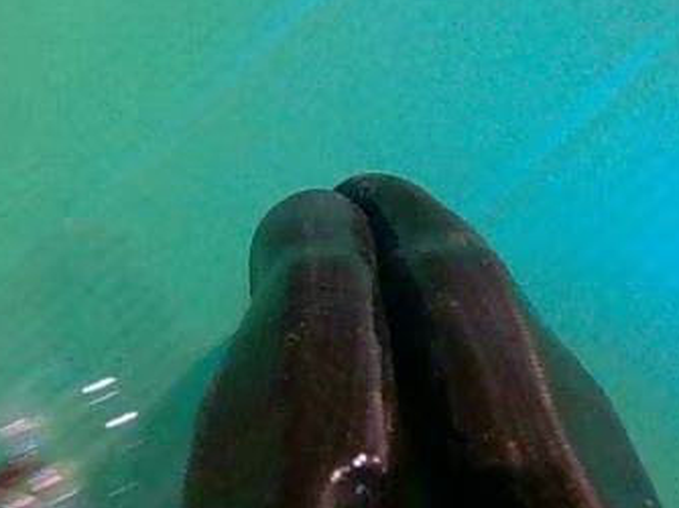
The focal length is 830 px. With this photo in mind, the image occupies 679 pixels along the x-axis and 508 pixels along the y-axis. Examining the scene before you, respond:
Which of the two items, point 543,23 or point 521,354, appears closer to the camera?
point 521,354

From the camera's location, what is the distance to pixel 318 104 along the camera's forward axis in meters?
0.110

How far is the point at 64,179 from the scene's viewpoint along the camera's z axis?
0.377 ft

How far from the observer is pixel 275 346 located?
0.219 feet

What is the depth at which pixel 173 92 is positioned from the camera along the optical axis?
0.115m

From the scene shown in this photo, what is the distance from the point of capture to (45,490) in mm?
103

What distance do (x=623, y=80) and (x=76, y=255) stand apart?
0.075 m

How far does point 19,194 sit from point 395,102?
0.055m

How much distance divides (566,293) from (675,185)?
0.020 meters

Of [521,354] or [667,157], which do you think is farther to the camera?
[667,157]

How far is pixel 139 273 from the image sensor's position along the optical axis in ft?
0.355

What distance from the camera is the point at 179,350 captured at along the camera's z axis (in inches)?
4.06

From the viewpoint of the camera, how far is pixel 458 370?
2.72 inches

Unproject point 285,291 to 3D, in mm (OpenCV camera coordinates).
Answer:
(-5, 3, 74)

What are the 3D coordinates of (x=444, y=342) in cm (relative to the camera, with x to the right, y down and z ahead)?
(0.9, 0.7, 7.1)

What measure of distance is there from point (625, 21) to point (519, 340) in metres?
0.056

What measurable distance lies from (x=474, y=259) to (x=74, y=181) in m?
0.061

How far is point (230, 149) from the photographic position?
110mm

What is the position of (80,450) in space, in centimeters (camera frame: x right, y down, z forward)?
(-3.2, 2.4, 10.4)

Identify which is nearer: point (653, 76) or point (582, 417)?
point (582, 417)

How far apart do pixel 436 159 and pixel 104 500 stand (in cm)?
5.8
